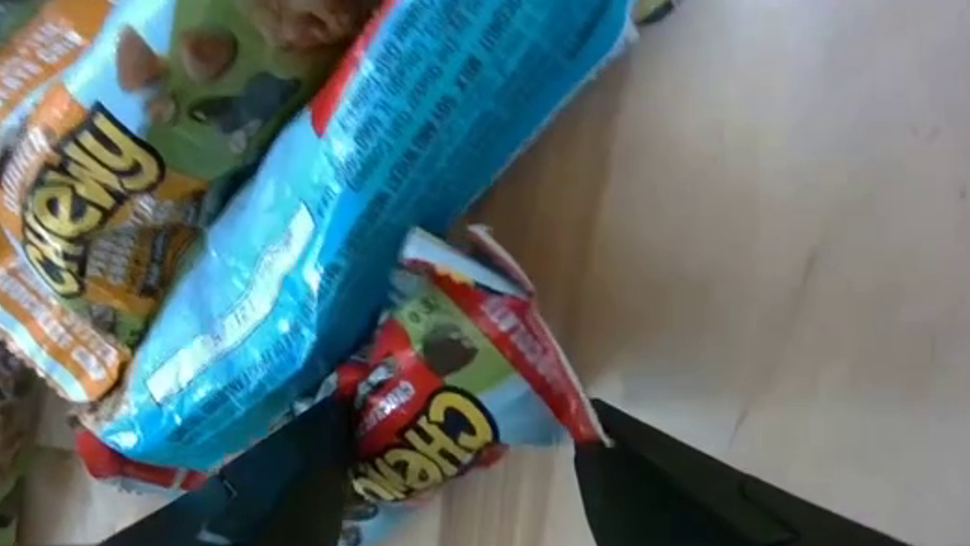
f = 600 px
| measured fingertip distance to the red-ended bar at x=439, y=396 (mm) | 22 |
